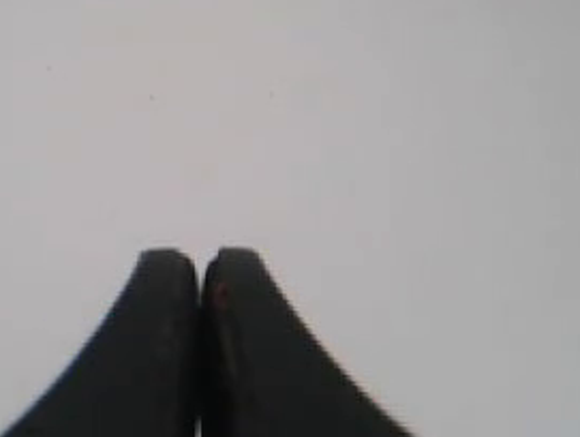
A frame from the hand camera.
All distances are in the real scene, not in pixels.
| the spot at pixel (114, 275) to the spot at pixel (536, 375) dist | 15 cm |
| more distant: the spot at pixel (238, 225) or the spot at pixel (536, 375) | The spot at pixel (238, 225) |
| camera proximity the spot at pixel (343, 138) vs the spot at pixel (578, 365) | The spot at pixel (578, 365) |
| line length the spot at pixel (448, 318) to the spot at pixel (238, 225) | 9 cm |
